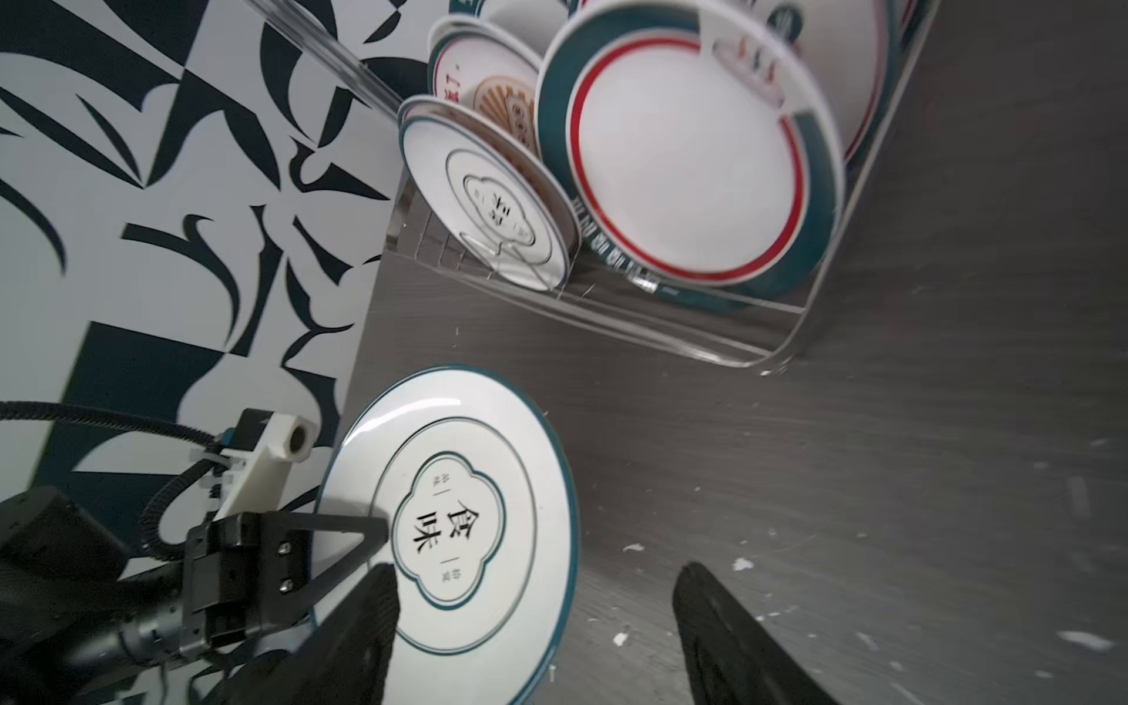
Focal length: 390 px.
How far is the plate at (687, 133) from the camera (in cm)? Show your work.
True size ≈ 18.5 cm
Edges: (535, 107), (843, 171)
Size in the image = √((843 − 535)² + (171 − 107)²) = 315 px
Distance from the camera = focal length × true size / size in the image = 390 × 18.5 / 315 = 22.9 cm
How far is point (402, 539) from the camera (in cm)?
28.0
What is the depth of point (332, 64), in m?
0.651
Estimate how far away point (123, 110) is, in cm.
48.2
